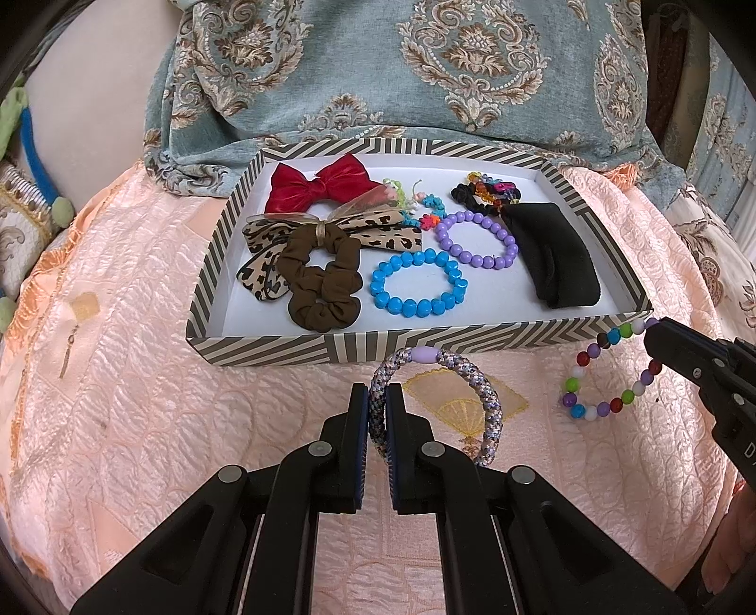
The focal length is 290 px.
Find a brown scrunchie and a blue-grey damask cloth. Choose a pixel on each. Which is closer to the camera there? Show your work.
Brown scrunchie: at (339, 280), depth ≈ 17.5 cm
Blue-grey damask cloth: at (520, 92), depth ≈ 27.8 cm
Compare the depths: 17.5 < 27.8
Answer: brown scrunchie
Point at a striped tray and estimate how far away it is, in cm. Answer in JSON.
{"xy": [248, 340], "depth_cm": 13.3}
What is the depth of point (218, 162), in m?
0.29
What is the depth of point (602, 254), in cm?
21.2
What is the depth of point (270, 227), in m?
0.19
